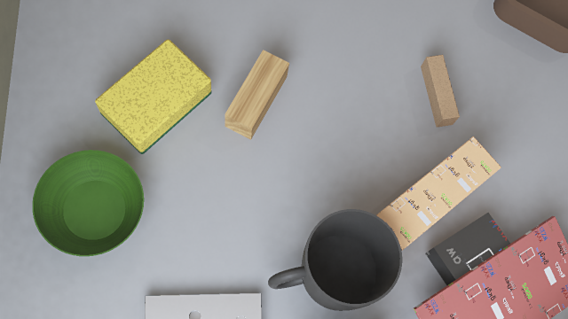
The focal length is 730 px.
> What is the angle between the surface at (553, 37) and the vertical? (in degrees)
0
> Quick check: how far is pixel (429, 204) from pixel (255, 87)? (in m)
0.208
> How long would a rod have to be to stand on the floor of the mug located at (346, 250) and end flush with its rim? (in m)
0.085
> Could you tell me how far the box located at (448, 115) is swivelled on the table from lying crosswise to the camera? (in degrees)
80
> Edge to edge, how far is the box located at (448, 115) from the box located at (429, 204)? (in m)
0.035
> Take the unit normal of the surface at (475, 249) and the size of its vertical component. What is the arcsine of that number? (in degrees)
90
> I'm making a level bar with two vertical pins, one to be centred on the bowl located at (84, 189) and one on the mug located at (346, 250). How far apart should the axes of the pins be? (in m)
0.249
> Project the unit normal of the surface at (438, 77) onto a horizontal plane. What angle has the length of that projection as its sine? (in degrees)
0
